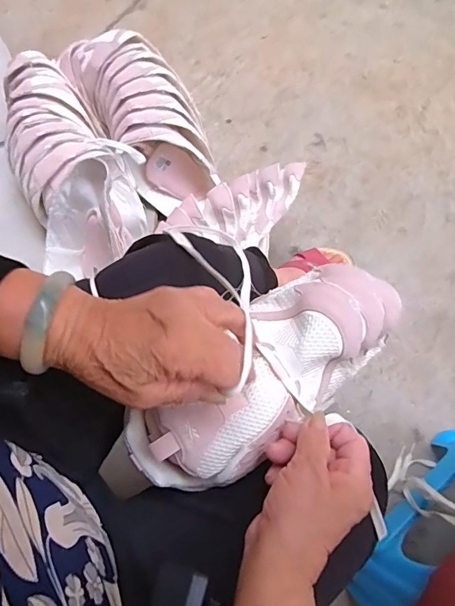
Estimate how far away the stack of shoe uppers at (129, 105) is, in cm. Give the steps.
Opposite edges: (92, 38), (203, 198)
True size ~ 36.2 cm
Apparent size = sqrt((203 - 92)**2 + (198 - 38)**2) = 195 px
Focal length ~ 440 px
Distance = focal length * true size / apparent size = 440 * 36.2 / 195 = 81.7 cm
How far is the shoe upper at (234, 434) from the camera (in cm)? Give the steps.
Opposite edges: (149, 480), (378, 278)
True size ~ 26.3 cm
Apparent size = sqrt((378 - 149)**2 + (480 - 278)**2) = 305 px
Distance = focal length * true size / apparent size = 440 * 26.3 / 305 = 37.9 cm
